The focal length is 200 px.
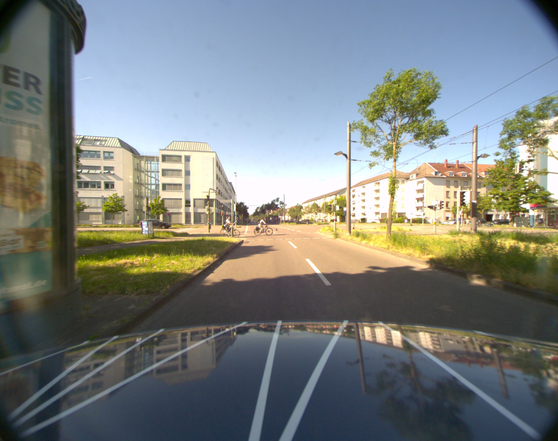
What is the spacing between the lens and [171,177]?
48255 millimetres

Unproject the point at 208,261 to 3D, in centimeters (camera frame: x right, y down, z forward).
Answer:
(-261, 139, 710)

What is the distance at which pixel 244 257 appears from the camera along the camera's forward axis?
890cm

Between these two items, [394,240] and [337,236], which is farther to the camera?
[337,236]

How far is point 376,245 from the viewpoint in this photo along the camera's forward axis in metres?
9.43

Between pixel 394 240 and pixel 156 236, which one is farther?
pixel 156 236

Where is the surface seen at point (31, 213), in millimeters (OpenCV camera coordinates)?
(-2834, -99, 2231)

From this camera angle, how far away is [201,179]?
49.4 metres

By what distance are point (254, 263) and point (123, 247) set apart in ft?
25.4

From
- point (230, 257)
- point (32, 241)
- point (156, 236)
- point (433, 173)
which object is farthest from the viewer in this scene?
point (433, 173)

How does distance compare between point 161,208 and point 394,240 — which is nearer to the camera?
point 394,240

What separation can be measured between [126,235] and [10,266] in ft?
41.1

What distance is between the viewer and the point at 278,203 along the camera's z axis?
67564mm

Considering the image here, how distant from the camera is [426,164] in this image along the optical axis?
207 feet

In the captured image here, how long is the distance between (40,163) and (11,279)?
1.31 metres

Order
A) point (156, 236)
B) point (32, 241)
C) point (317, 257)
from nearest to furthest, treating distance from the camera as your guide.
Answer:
point (32, 241) → point (317, 257) → point (156, 236)

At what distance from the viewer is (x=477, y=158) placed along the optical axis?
583 inches

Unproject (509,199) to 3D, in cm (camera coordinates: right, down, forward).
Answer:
(3000, -304, 2569)

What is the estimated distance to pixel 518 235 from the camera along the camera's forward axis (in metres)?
10.9

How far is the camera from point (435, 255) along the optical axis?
633 centimetres

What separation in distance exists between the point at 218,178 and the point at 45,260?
185ft

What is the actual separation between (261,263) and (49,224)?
579 centimetres

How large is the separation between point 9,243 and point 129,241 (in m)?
11.6
